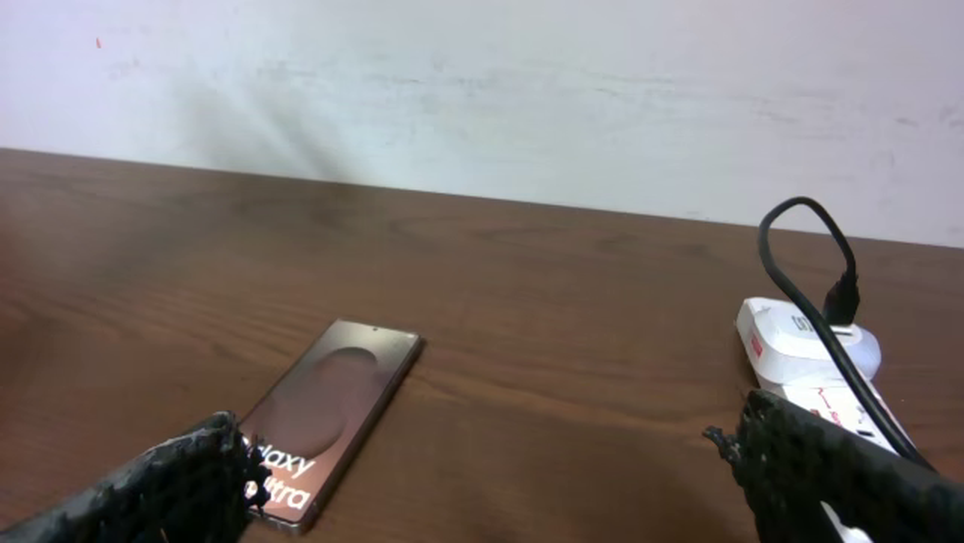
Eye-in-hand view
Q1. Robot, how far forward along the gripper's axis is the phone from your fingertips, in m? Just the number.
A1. 0.163

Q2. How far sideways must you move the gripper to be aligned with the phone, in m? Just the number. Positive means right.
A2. -0.105

